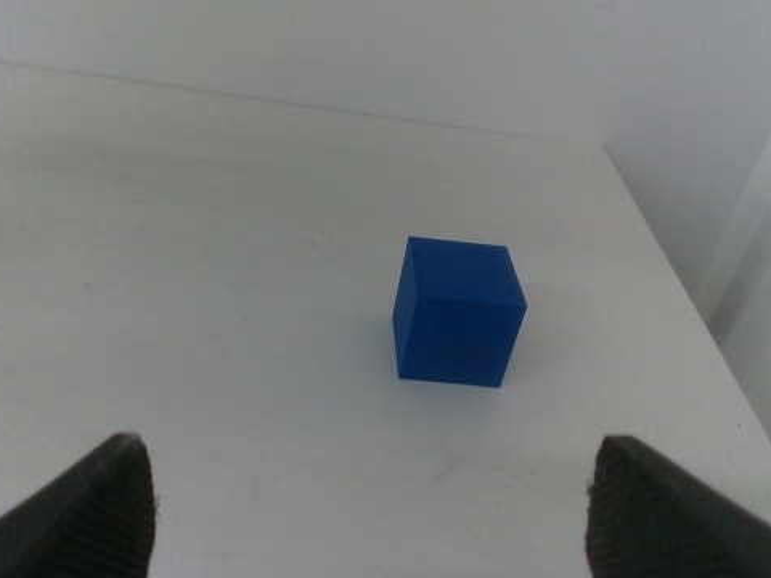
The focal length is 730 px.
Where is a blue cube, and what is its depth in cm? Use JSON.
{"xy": [460, 304], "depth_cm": 32.9}
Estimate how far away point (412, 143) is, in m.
0.593
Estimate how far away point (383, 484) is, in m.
0.306
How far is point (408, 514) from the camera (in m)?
0.295
